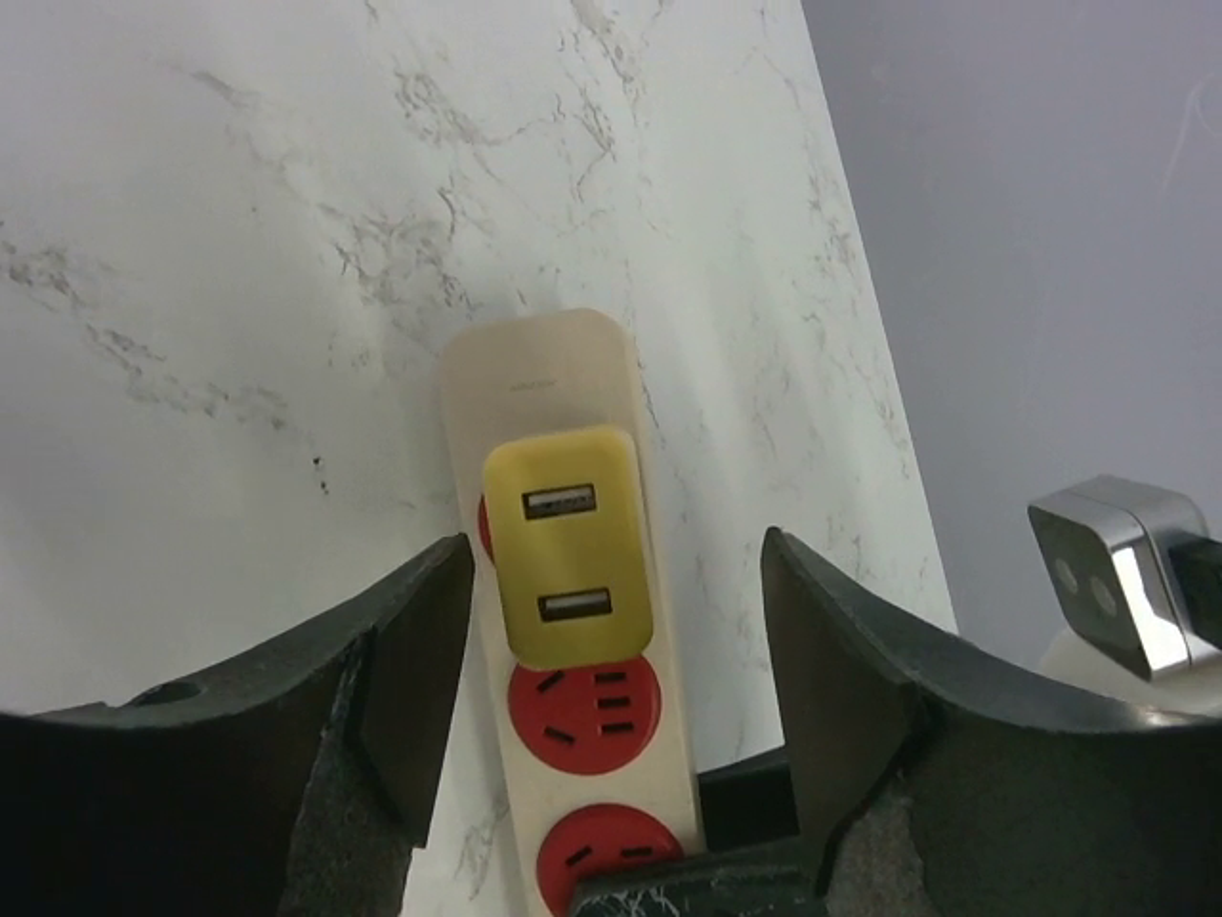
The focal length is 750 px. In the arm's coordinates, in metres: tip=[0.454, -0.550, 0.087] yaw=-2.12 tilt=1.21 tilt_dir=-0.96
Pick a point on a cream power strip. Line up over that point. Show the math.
Cream power strip: pixel (541, 392)
Where the gripper would land: (434, 559)
Error right in the image ≈ -0.001 m
Error up in the image ≈ 0.037 m
Image right, in the arm's axes = (cos(yaw), sin(yaw)) = (cos(-2.12), sin(-2.12)) = (-0.522, -0.853)
Image up, in the arm's axes = (-sin(yaw), cos(yaw)) = (0.853, -0.522)
Move = error right * image right + error up * image up = -0.001 * (-0.522, -0.853) + 0.037 * (0.853, -0.522) = (0.032, -0.018) m
Target = tip + move = (0.454, -0.550) + (0.032, -0.018) = (0.486, -0.568) m
Distance to move = sqrt(0.032^2 + (-0.018)^2) = 0.037 m
Already lined up (within 0.02 m)? 0.037 >= 0.02, so no
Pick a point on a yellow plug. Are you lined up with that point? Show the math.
Yellow plug: pixel (562, 491)
Where the gripper would land: (434, 559)
Error right in the image ≈ -0.018 m (measured parallel to the ground, though from here the point appears right of the landing spot)
Error up in the image ≈ 0.011 m
Image right, in the arm's axes = (cos(yaw), sin(yaw)) = (cos(-2.12), sin(-2.12)) = (-0.522, -0.853)
Image up, in the arm's axes = (-sin(yaw), cos(yaw)) = (0.853, -0.522)
Move = error right * image right + error up * image up = -0.018 * (-0.522, -0.853) + 0.011 * (0.853, -0.522) = (0.019, 0.010) m
Target = tip + move = (0.454, -0.550) + (0.019, 0.010) = (0.473, -0.540) m
Distance to move = sqrt(0.019^2 + 0.010^2) = 0.021 m
Lined up (within 0.02 m)? 0.021 >= 0.02, so no
